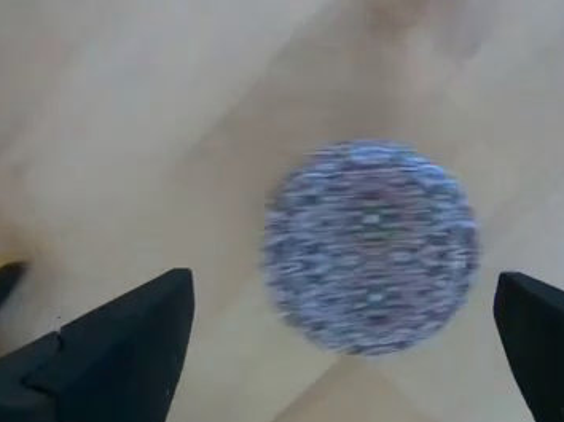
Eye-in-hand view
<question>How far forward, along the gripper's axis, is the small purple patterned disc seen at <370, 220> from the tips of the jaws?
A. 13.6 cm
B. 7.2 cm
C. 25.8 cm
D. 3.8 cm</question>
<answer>D</answer>
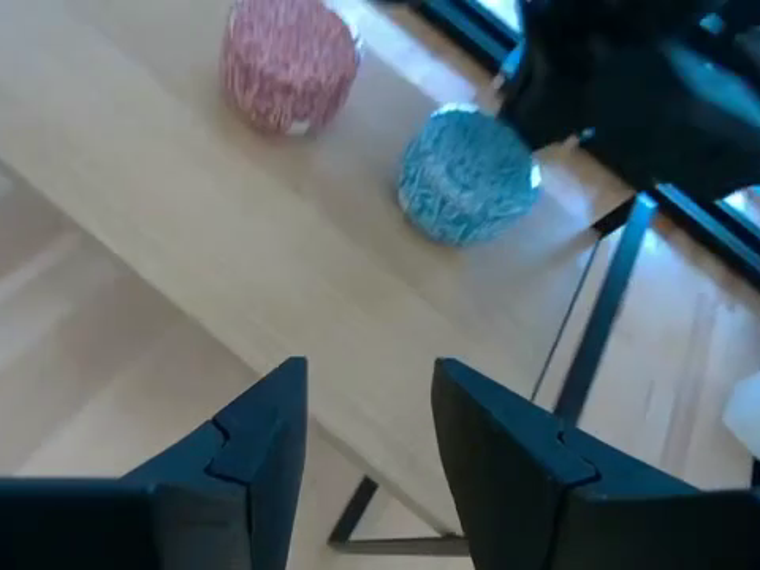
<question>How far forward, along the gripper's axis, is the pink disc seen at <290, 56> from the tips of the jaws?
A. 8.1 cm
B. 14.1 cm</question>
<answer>B</answer>
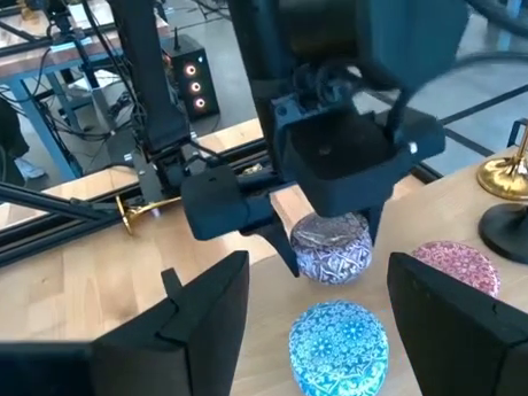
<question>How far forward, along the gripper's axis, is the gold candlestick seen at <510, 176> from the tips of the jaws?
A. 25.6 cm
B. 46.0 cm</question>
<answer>A</answer>
